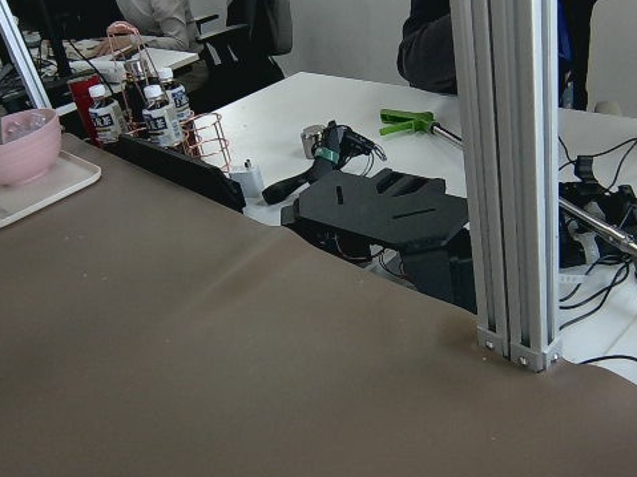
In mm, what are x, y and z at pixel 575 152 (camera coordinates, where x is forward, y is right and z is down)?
(1061, 446, -151)

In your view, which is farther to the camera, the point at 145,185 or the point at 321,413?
the point at 145,185

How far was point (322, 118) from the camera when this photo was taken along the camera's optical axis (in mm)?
1416

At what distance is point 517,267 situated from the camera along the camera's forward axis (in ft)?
1.578

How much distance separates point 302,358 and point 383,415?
11.1 centimetres

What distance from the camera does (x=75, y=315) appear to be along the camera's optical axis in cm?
75.1

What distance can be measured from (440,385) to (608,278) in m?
0.348

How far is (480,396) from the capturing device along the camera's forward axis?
1.696 ft

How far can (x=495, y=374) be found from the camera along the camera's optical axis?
21.00 inches

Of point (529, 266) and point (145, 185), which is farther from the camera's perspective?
point (145, 185)

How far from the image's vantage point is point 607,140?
3.531 feet

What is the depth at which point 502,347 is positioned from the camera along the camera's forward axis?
1.778ft

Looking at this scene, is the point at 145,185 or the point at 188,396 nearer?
the point at 188,396

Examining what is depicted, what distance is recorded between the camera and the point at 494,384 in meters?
0.524

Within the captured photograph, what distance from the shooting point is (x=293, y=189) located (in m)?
1.115

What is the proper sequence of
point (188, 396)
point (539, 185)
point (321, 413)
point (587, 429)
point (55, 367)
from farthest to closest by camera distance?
point (55, 367) > point (188, 396) > point (321, 413) > point (587, 429) > point (539, 185)

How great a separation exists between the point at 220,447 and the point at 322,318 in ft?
0.564

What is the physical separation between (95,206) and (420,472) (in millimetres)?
737

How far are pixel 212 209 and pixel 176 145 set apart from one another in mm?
312

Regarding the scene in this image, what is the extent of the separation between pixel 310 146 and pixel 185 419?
751 millimetres

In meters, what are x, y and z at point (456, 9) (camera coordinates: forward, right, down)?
(0.410, 0.093, -0.155)

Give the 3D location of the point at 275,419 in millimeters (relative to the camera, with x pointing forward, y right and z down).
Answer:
(546, -37, 158)

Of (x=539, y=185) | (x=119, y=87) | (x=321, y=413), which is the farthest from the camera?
(x=119, y=87)
